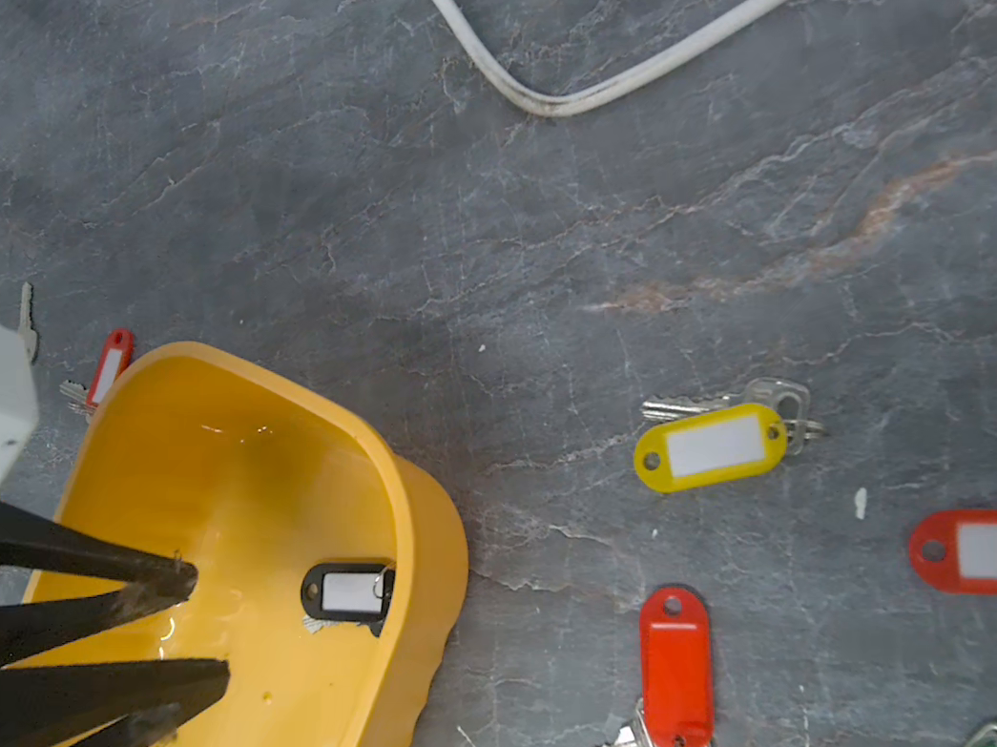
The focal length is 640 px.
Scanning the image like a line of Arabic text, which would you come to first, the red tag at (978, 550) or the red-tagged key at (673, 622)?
The red tag
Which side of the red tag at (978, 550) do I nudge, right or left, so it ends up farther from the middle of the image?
Left
